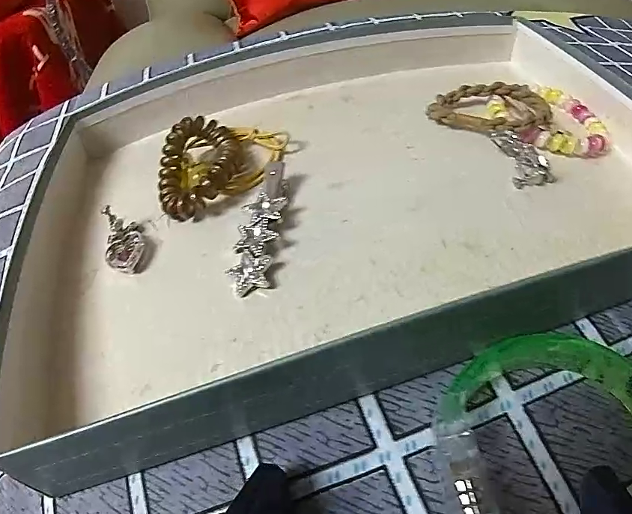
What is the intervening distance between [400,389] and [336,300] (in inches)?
1.52

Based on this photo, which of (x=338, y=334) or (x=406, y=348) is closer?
(x=406, y=348)

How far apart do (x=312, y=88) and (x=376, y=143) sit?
0.080m

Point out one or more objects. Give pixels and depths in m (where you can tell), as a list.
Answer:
- coil hair tie (198, 166)
- pendant (126, 249): 0.186 m
- green translucent bangle (561, 458)
- star clip (257, 245): 0.173 m
- grey tray (355, 354): 0.110 m

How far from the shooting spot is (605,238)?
158 mm

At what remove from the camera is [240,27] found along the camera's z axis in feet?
2.477

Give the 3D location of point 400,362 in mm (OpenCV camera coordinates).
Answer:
(23, 28, 121)

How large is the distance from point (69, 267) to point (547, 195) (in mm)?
213

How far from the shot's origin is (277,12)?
0.723 meters

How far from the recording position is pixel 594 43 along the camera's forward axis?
328 mm

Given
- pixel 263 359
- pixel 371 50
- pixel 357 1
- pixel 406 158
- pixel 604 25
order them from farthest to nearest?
pixel 357 1 > pixel 604 25 > pixel 371 50 > pixel 406 158 > pixel 263 359

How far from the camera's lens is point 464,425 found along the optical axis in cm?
11.4

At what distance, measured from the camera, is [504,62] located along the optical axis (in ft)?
0.925

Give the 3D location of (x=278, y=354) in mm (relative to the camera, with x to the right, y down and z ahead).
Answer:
(-12, 30, 144)

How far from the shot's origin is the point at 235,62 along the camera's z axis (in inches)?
10.02

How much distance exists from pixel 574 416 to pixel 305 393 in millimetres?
79

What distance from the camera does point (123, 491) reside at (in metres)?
0.124
